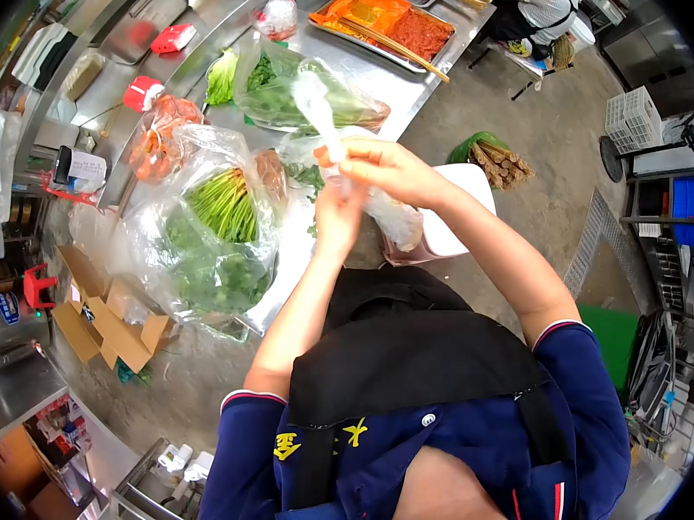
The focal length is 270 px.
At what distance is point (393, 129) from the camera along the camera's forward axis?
625mm

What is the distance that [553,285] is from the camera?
237 millimetres

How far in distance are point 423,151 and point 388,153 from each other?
125.7 centimetres

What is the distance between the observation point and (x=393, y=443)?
15.3cm

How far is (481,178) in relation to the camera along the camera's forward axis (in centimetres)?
83.7

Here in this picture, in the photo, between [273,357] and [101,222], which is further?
[101,222]

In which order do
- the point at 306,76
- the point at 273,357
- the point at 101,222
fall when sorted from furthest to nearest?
the point at 101,222 → the point at 273,357 → the point at 306,76

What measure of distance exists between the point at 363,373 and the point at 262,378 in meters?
0.156

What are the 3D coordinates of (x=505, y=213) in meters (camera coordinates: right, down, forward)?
(1.074, -0.317, 1.561)

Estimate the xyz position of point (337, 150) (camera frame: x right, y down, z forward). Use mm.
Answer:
(-9, -111, 253)

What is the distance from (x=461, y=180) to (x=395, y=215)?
55.2cm

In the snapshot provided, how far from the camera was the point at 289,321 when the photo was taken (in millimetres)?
329

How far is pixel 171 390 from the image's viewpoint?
1.432 m

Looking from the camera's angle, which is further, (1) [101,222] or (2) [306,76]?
(1) [101,222]

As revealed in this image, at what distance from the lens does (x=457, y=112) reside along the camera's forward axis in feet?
4.479

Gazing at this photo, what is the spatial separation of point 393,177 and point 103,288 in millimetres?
1682

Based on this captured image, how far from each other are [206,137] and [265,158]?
16.8 cm

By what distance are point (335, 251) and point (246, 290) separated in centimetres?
28.0

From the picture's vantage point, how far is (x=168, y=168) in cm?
53.7

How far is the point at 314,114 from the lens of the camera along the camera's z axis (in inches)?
9.34

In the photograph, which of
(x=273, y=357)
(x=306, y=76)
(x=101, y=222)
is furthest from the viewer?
(x=101, y=222)

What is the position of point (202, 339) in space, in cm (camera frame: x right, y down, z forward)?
(-85.6, 47.3, 136.7)

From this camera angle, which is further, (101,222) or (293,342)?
(101,222)
